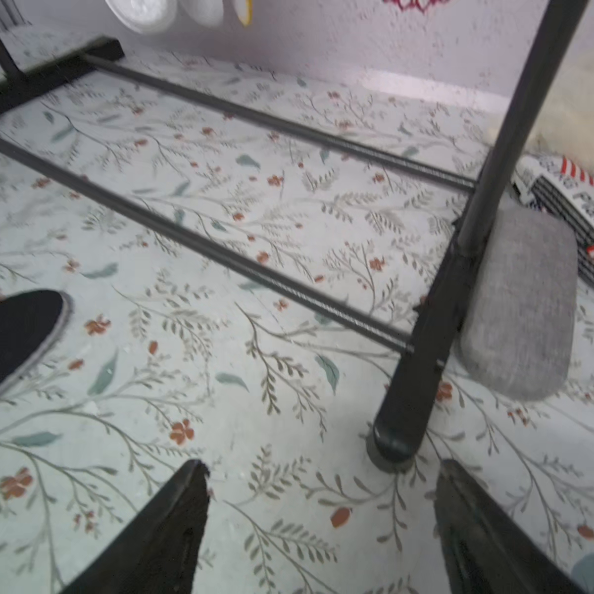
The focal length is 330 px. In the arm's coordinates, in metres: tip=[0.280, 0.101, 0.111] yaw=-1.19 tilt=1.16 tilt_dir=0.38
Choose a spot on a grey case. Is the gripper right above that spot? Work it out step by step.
Grey case: at (518, 309)
Going straight down, the gripper lands at: (322, 529)
Gap right in the picture ~ 0.123 m
Gap up in the picture ~ 0.105 m
Picture right, in the arm's axes = (cos(yaw), sin(yaw)) = (cos(-1.19), sin(-1.19)) = (0.372, -0.928)
Picture up, in the arm's axes = (-sin(yaw), cos(yaw)) = (0.928, 0.372)
Move = gap right * picture right + gap up * picture up = 0.123 * (0.372, -0.928) + 0.105 * (0.928, 0.372) = (0.143, -0.075) m
New position = tip + move = (0.280, 0.101) + (0.143, -0.075) = (0.423, 0.026) m
Distance to move = sqrt(0.143**2 + (-0.075)**2) = 0.161 m
Lined up (within 0.02 m)? 0.161 >= 0.02, so no
